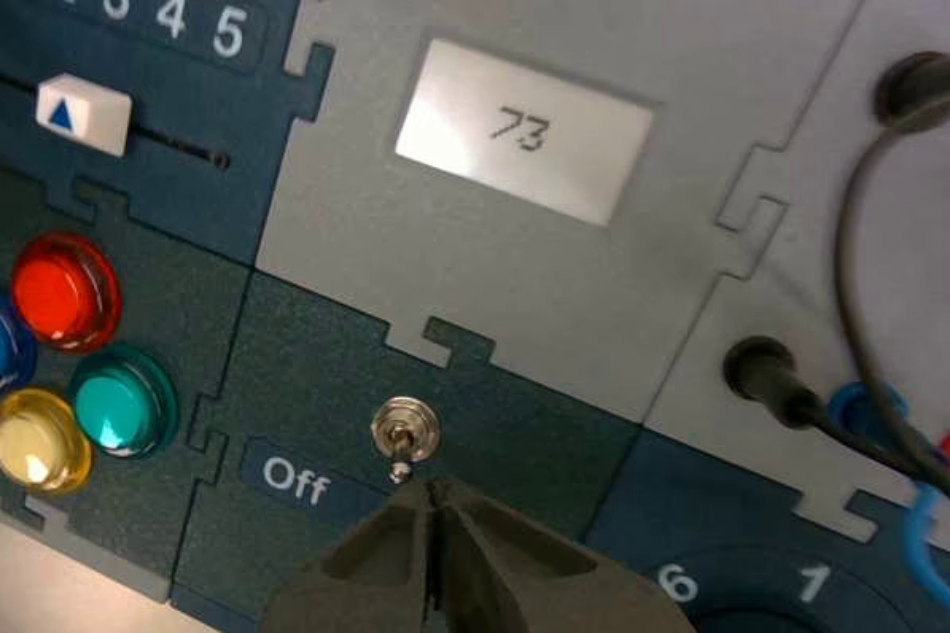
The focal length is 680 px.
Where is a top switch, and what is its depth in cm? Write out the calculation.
Location: (408, 428)
Edges: (379, 407), (424, 458)
Span in the image = sqrt((424 - 379)^2 + (458 - 407)^2) = 68 px
True span ≈ 1.7 cm
Depth = focal length * true span / span in the image = 680 * 1.7 / 68 = 17.0 cm
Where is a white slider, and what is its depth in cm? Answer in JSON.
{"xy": [83, 115], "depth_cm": 15.3}
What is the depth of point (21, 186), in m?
0.180
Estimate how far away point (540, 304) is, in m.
0.152
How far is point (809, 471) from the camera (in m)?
0.145
